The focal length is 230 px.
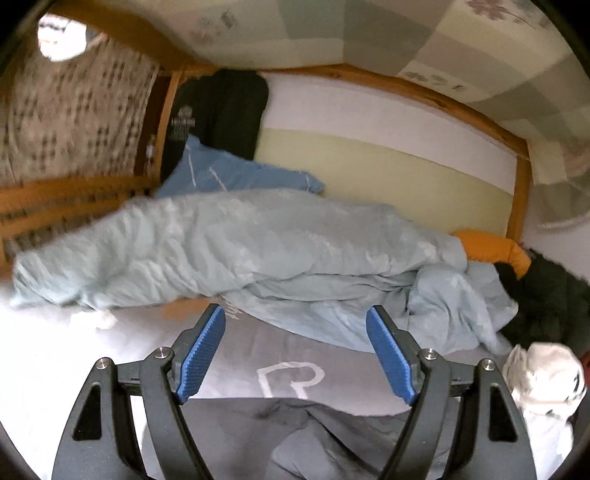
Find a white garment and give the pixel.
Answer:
(542, 373)

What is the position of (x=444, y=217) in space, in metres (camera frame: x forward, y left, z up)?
(0.916, -0.736, 0.140)

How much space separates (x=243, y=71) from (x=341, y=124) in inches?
21.00

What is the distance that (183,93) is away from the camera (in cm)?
85.7

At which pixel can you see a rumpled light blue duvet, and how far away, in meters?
(258,251), 0.569 meters

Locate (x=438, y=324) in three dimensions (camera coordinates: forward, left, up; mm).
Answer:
(460, -367, -197)

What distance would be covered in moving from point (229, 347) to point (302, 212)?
445 millimetres

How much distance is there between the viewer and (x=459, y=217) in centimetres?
90.2

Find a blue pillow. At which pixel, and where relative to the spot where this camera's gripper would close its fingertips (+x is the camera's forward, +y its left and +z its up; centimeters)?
[229,174], offset (76.0, 27.0, 33.7)

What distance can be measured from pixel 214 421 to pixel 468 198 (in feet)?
4.19

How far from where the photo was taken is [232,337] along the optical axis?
429 mm

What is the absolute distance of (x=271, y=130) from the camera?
94.4 cm

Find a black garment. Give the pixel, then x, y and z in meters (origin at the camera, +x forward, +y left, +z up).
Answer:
(218,115), at (0.887, 0.353, 0.612)

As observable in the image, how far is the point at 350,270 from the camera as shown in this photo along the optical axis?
0.61 m

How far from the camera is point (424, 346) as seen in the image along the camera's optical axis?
1.391 ft

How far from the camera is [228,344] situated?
404 millimetres

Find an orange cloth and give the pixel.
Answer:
[494,247]

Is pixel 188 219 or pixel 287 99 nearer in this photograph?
pixel 188 219

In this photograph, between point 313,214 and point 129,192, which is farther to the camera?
point 129,192

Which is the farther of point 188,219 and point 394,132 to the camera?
point 394,132

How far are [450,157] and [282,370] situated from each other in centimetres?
113.4

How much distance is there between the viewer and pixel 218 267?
1.770 feet
